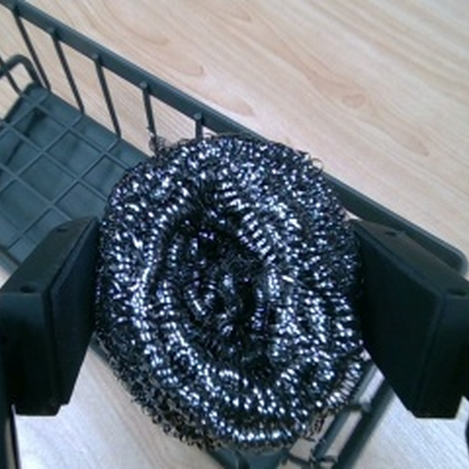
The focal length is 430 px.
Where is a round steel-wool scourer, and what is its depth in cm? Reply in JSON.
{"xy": [229, 268], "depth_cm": 8.8}
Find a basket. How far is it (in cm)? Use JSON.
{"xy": [28, 126], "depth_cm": 24.6}
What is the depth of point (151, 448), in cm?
20.2
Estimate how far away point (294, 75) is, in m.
0.296
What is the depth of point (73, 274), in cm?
8.1
